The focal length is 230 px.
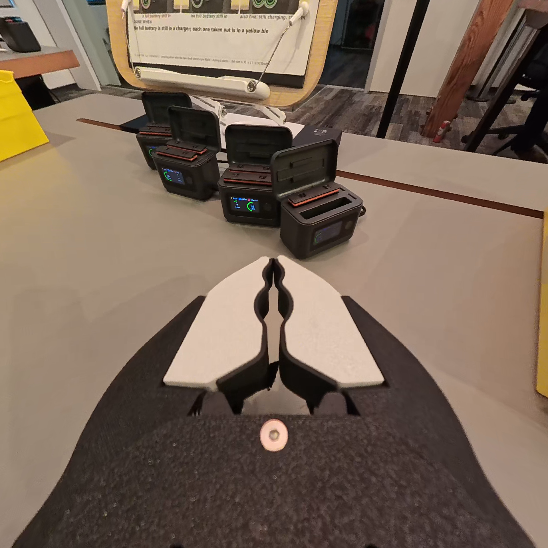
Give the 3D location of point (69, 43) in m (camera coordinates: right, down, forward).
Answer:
(-2.593, -2.919, 2.916)

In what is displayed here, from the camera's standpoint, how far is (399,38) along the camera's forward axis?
268.4cm

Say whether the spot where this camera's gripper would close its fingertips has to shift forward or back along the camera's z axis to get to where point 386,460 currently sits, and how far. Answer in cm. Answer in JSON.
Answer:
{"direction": "back", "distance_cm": 9.8}

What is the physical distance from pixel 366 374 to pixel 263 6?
39.6 cm

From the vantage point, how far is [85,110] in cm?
56.8

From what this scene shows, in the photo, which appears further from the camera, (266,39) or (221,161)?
(221,161)

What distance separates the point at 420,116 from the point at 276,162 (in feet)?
10.406

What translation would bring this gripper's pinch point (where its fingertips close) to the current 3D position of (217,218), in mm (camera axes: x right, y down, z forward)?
(-72, -62, 148)

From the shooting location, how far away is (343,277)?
0.229 metres

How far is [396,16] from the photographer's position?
2577mm

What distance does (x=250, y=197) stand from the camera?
0.252 m

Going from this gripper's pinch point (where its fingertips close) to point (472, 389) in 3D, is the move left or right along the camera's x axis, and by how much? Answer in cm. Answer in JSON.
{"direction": "right", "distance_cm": 14.1}

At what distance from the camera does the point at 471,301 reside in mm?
210

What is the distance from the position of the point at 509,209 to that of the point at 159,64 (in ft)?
1.707

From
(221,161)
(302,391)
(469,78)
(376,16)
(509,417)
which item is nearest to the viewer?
(302,391)

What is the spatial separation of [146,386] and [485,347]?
0.779 feet

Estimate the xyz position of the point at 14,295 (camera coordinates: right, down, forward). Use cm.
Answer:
(-24.6, 2.1, 21.8)

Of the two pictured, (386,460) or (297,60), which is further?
(297,60)

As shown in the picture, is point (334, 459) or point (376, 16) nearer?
point (334, 459)

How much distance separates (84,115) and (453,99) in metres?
2.539

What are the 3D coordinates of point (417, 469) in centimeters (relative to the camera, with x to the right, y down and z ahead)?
(2.8, 3.8, 4.5)

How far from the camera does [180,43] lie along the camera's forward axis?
31.3 centimetres

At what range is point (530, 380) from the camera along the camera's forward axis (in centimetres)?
16.7

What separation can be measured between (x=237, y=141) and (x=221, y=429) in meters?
0.287

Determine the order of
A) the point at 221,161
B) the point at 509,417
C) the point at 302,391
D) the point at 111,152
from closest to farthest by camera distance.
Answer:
the point at 302,391, the point at 509,417, the point at 221,161, the point at 111,152

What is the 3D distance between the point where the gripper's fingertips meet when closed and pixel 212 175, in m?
0.221

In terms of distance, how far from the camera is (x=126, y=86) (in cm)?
337.6
